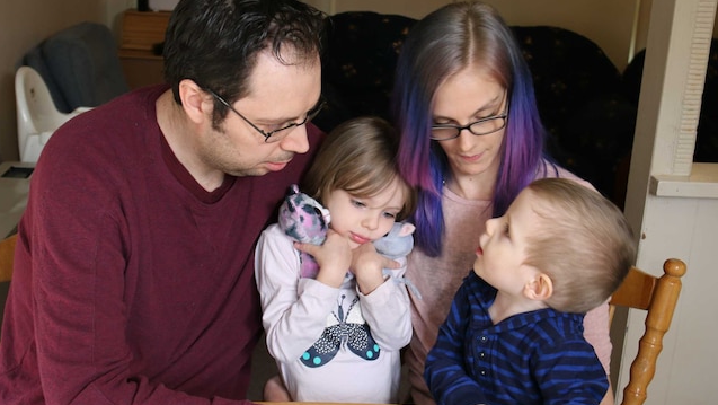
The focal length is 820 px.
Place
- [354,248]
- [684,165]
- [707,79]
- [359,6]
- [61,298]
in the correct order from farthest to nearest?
[359,6]
[707,79]
[684,165]
[354,248]
[61,298]

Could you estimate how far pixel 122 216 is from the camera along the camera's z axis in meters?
1.24

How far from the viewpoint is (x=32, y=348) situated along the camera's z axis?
1.36 meters

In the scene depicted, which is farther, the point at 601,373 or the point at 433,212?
the point at 433,212

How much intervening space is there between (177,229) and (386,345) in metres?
0.44

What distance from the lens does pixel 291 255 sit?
1.45 metres

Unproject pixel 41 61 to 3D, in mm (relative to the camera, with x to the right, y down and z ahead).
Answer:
(-1334, -591, 3439)

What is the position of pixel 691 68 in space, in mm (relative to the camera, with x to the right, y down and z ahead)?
(768, -310, 1898)

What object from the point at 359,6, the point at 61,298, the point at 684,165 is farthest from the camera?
the point at 359,6

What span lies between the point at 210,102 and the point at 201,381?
1.72 feet

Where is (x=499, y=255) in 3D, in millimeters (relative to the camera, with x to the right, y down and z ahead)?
(220, 83, 1281)

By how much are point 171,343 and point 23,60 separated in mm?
2389

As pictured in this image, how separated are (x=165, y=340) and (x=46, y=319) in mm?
272

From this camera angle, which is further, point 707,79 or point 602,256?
point 707,79

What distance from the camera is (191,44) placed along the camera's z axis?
1.25 m

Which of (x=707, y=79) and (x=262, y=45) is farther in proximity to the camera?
(x=707, y=79)

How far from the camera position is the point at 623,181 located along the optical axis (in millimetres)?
3875

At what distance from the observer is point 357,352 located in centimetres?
150

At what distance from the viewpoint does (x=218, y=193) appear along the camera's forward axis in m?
1.41

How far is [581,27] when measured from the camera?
520cm

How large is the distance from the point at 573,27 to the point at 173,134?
4318 mm

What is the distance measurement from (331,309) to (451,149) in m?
0.36

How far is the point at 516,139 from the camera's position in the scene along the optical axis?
149cm
